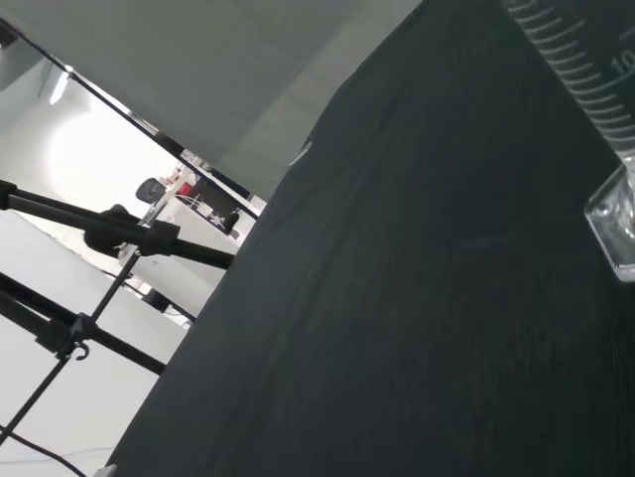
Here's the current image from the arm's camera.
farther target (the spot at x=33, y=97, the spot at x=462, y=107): The spot at x=33, y=97.
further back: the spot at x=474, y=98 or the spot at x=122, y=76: The spot at x=122, y=76.
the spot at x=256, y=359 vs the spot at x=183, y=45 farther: The spot at x=183, y=45.
